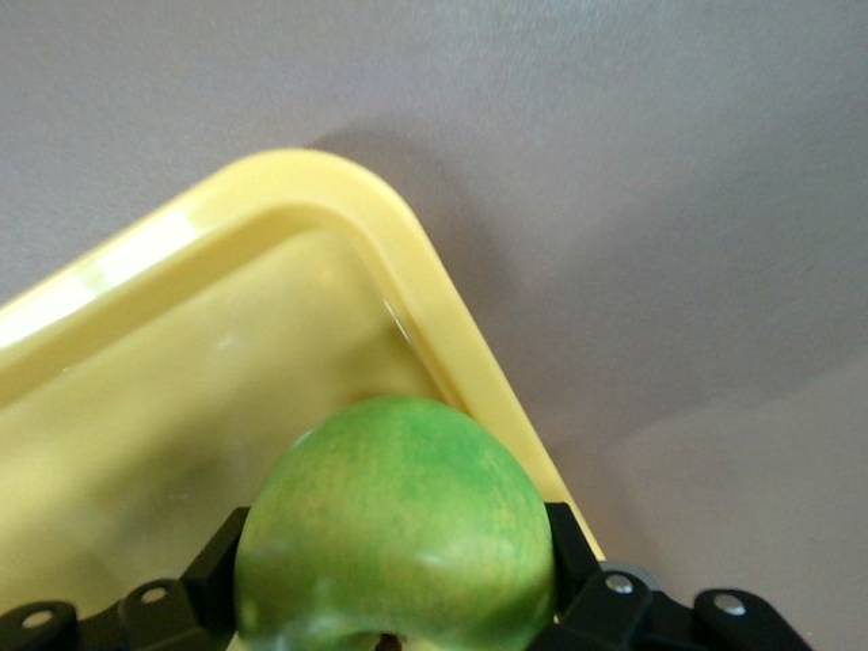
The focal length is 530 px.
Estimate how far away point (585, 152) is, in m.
0.163
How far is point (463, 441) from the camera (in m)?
0.130
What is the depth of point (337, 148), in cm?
16.1
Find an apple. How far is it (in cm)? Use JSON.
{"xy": [396, 532], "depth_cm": 10.9}
